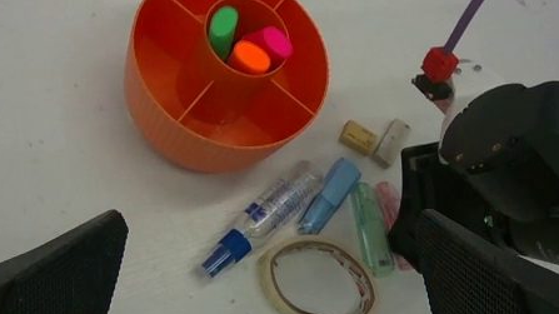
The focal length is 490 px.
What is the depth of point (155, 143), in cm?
36.9
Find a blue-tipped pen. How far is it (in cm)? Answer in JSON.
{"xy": [260, 219], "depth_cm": 39.8}
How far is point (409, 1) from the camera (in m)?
0.586
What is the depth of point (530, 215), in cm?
26.1
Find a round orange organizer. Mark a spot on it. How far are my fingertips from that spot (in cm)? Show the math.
Where the fingertips would meet: at (264, 243), depth: about 14.8 cm
Round orange organizer: at (153, 109), depth: about 33.0 cm
Forward = object depth - fingertip depth = 33.0 - 14.8 = 18.2 cm
Right of the fingertips: about -8.6 cm
Down from the fingertips: about -6.0 cm
Total distance = sqrt(forward^2 + right^2 + down^2) = sqrt(18.2^2 + (-8.6)^2 + (-6.0)^2) = 21.0 cm
